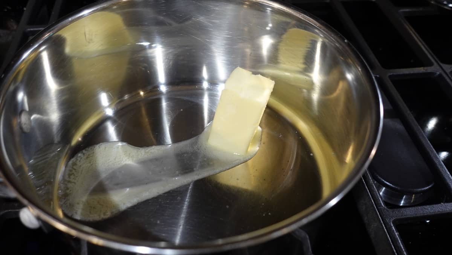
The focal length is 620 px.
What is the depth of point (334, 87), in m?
0.429
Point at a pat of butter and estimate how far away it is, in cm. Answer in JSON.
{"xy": [240, 111], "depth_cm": 41.0}
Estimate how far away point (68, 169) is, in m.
0.429
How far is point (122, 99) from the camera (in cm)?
47.6
